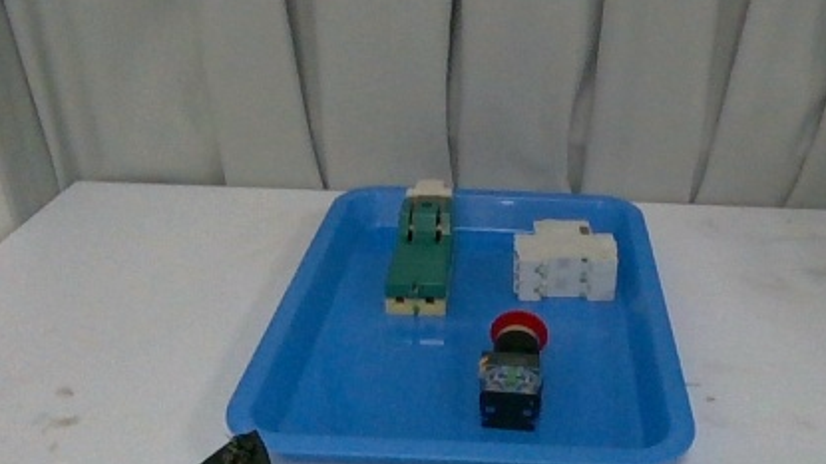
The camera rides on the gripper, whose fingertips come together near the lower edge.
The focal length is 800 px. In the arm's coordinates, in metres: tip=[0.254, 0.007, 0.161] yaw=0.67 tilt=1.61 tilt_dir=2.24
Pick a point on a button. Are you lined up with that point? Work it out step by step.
Button: at (512, 369)
Going straight down, the gripper lands: below the picture
Gap right in the picture ≈ 0.001 m
Gap up in the picture ≈ 0.314 m
Picture right, in the arm's axes = (cos(yaw), sin(yaw)) = (cos(0.67), sin(0.67)) = (0.784, 0.621)
Picture up, in the arm's axes = (-sin(yaw), cos(yaw)) = (-0.621, 0.784)
Move = gap right × picture right + gap up × picture up = 0.001 × (0.784, 0.621) + 0.314 × (-0.621, 0.784) = (-0.194, 0.247) m
New position = tip + move = (0.254, 0.007) + (-0.194, 0.247) = (0.060, 0.254) m
Distance to move = √((-0.194)² + 0.247²) = 0.314 m
Lined up (within 0.02 m)? 0.314 ≥ 0.02, so no
